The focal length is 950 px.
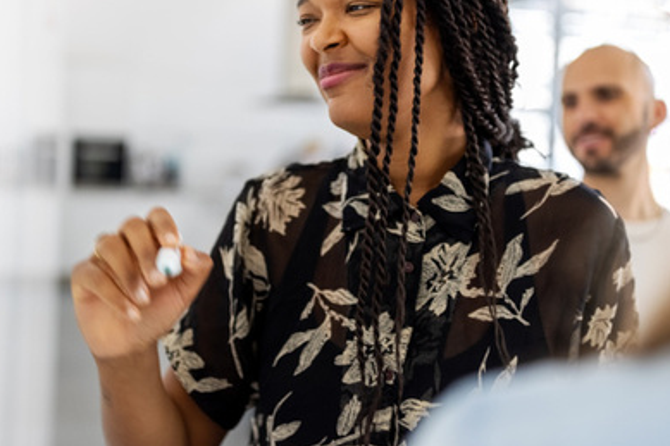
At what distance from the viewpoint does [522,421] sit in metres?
0.31

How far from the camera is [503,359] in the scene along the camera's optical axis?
952 millimetres

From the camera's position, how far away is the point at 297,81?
6958 mm

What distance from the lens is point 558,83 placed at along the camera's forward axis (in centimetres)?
126

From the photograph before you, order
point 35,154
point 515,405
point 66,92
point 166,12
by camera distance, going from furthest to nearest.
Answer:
point 166,12, point 66,92, point 35,154, point 515,405

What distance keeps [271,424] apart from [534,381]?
720 mm

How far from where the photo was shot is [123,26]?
27.6 feet

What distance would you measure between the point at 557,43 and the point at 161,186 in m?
7.20

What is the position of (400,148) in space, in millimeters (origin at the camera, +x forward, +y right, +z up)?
(1047, 73, 82)

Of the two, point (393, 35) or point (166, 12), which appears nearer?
point (393, 35)

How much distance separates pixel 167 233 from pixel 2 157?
0.65m

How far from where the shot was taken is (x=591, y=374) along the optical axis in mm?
329

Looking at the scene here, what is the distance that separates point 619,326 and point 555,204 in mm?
144

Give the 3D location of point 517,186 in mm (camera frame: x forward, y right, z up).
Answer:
(1029, 200, 40)

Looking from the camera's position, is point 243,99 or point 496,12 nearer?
point 496,12

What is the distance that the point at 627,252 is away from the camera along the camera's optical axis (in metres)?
0.99

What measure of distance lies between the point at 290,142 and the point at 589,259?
759 cm

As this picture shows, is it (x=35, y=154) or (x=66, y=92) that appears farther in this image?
(x=66, y=92)

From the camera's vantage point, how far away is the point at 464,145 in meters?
1.07

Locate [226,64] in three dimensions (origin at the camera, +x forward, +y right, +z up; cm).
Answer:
(847, -97, 142)

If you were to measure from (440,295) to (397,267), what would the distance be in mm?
55

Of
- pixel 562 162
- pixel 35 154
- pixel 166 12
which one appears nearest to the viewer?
pixel 562 162

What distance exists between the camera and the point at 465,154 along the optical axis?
3.47 feet
